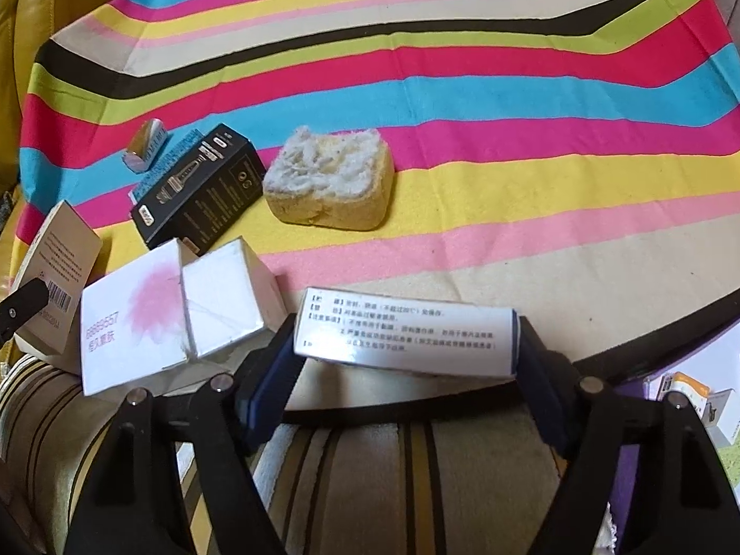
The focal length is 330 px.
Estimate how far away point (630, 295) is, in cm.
14.4
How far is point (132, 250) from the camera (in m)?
0.170
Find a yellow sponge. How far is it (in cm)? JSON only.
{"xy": [332, 180], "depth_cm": 15.5}
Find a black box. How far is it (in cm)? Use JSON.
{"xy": [198, 198], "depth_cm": 14.7}
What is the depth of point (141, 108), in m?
0.276
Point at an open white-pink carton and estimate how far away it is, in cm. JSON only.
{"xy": [176, 309], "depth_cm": 11.3}
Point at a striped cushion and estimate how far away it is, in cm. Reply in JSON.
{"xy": [350, 483], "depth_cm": 9.3}
